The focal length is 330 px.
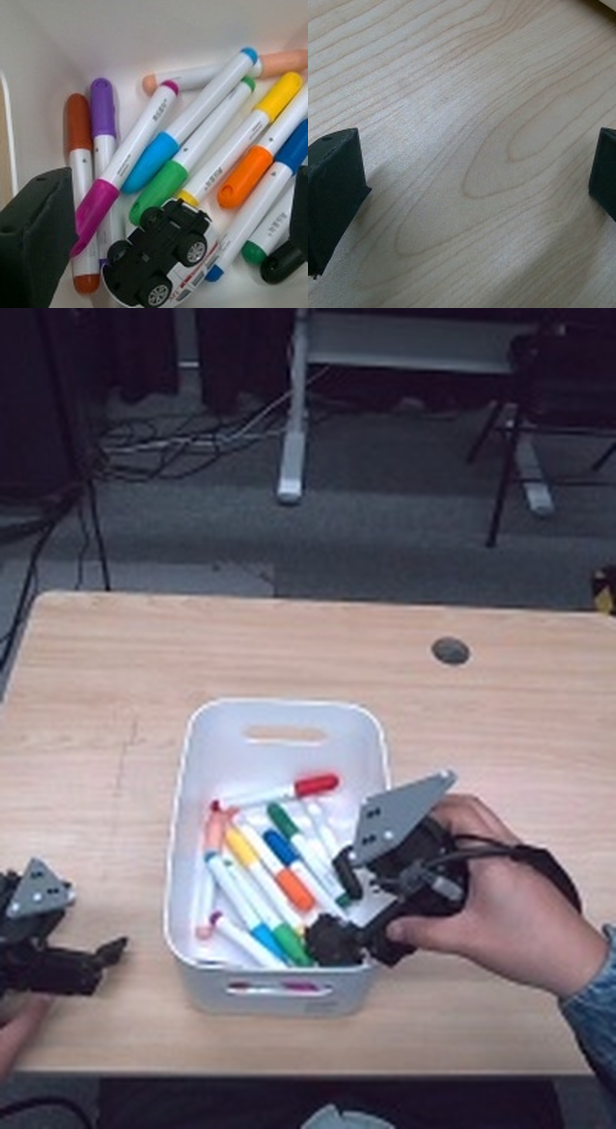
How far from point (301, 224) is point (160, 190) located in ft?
0.408

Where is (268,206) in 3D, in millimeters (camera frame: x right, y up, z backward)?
(75, -34, -215)

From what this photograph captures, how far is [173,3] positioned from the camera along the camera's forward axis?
0.622 ft

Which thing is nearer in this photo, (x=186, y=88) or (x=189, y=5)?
(x=189, y=5)

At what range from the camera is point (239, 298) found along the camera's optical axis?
20.7cm

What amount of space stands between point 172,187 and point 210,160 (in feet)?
0.115

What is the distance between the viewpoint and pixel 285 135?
0.766 ft

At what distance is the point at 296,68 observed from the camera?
9.75 inches

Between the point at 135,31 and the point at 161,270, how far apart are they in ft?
0.465

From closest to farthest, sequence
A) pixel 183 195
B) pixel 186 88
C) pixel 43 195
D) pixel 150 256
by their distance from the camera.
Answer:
pixel 43 195, pixel 150 256, pixel 183 195, pixel 186 88

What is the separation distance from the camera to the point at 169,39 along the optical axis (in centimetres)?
21.3

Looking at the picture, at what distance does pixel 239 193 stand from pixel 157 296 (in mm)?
84

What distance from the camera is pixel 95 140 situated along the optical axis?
0.223 m

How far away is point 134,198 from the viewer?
8.86 inches

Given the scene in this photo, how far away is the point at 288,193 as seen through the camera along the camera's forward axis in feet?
0.715

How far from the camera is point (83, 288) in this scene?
0.193 m

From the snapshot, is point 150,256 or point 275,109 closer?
point 150,256

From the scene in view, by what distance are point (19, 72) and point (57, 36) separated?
1.59 inches

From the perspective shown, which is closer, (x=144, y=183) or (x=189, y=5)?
(x=189, y=5)

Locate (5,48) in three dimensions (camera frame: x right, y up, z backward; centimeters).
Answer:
(-6.8, 4.8, -15.2)

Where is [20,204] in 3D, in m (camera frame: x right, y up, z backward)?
(-0.031, -0.012, -0.076)

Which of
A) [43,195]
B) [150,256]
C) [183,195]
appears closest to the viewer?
[43,195]

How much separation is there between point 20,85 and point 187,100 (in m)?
0.121
